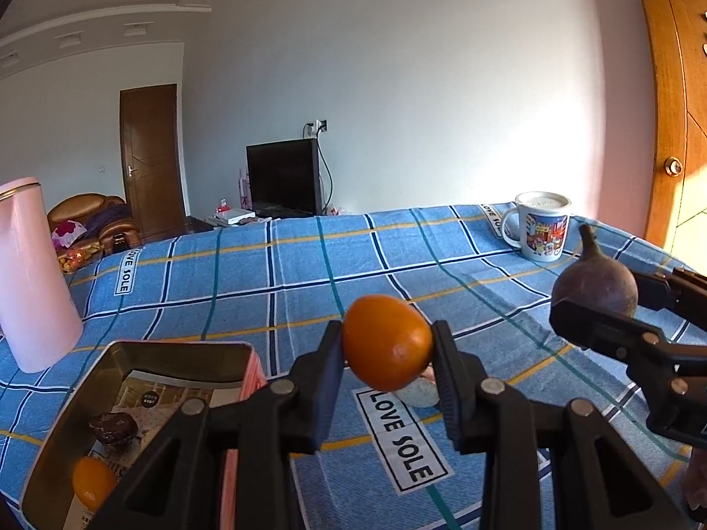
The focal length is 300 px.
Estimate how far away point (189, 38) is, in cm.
268.4
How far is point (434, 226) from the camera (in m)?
0.491
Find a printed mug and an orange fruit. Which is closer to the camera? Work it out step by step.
Printed mug: at (543, 212), depth ≈ 41.4 cm
Orange fruit: at (386, 337), depth ≈ 10.2 cm
Depths: 10.2 < 41.4
Answer: orange fruit
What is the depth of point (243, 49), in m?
2.001
